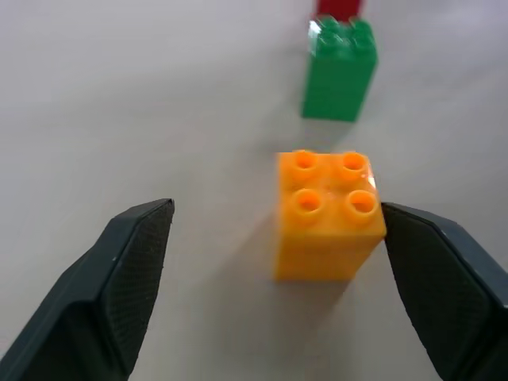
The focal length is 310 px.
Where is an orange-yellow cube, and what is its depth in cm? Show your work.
Position in the image: (327, 214)
Opposite edges: (278, 214), (382, 218)
Size in pixels = √((382 − 278)² + (218 − 214)²) = 104 px
Real size ≈ 3.1 cm
Depth = focal length × real size ÷ size in pixels = 310 × 3.1 ÷ 104 = 9.2 cm
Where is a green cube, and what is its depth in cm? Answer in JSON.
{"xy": [340, 71], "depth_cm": 16.0}
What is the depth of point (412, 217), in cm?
8.4
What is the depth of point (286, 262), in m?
0.12
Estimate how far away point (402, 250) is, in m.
0.09
